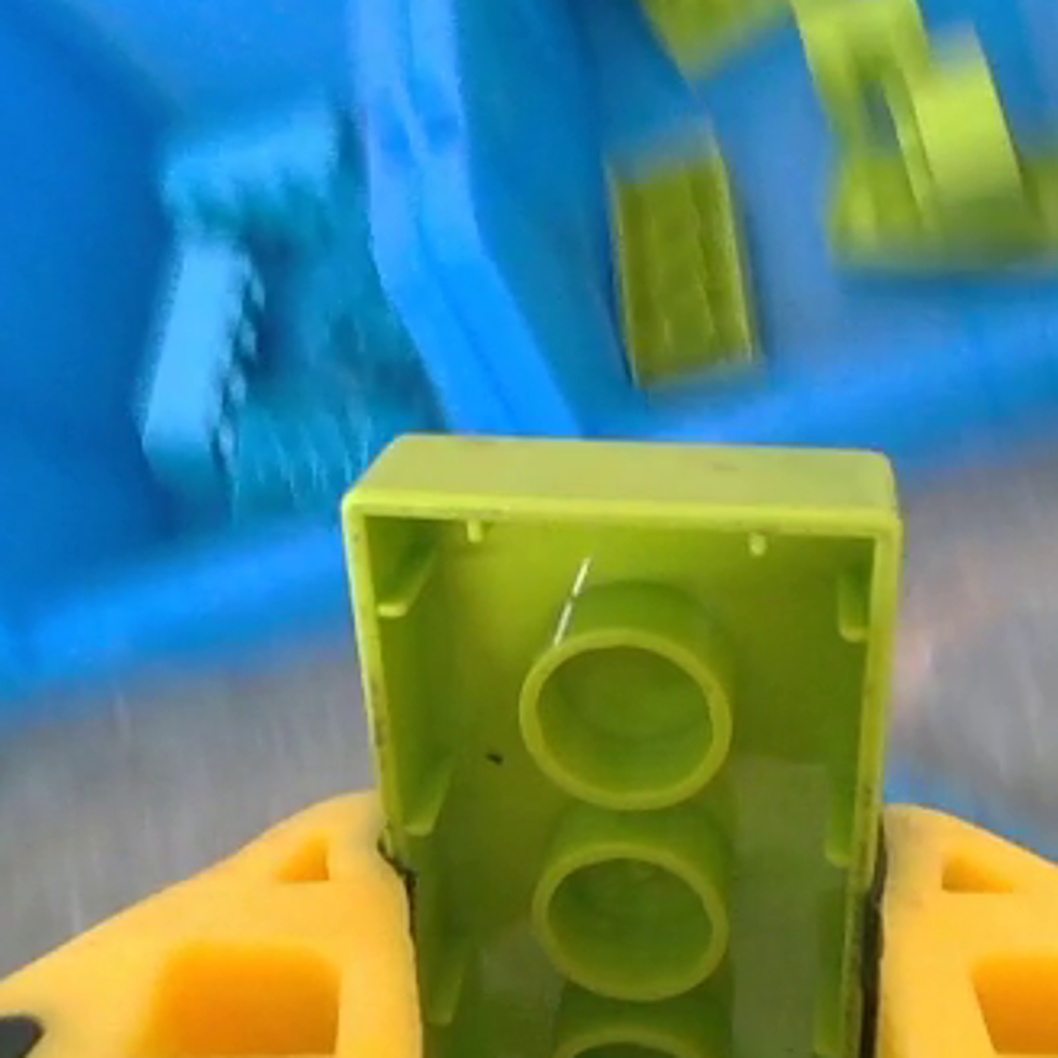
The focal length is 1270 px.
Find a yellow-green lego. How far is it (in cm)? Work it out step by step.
Position in the image: (685, 285)
Edge pixels: (617, 268), (744, 250)
Size in pixels = √((744 − 617)² + (268 − 250)²) = 128 px
Real size ≈ 3.4 cm
Distance from the camera = focal length × real size / size in pixels = 1270 × 3.4 / 128 = 33.7 cm
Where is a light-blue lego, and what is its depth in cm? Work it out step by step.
Position in the image: (211, 295)
Edge pixels: (174, 492), (224, 242)
Size in pixels = √((224 − 174)² + (492 − 242)²) = 255 px
Real size ≈ 7.6 cm
Distance from the camera = focal length × real size / size in pixels = 1270 × 7.6 / 255 = 37.9 cm
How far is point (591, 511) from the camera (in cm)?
7.5
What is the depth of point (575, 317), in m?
0.29
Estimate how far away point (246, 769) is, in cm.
33.7
